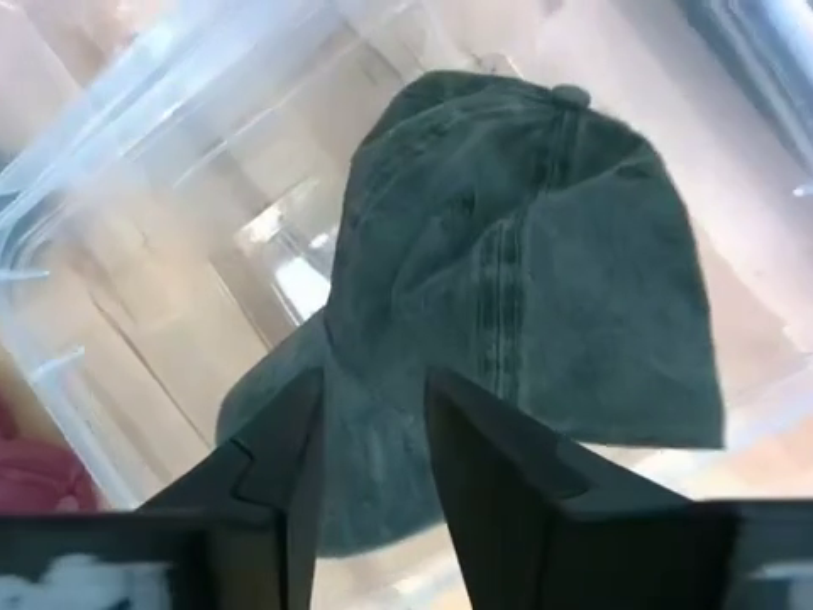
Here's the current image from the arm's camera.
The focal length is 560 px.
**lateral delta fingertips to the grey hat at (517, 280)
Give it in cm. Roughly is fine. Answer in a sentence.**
Centering the tool tip on the grey hat at (517, 280) calls for a sideways translation of 5 centimetres right.

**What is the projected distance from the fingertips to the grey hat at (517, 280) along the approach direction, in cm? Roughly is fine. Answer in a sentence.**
The approach-axis offset between the TCP and the grey hat at (517, 280) is 7 centimetres.

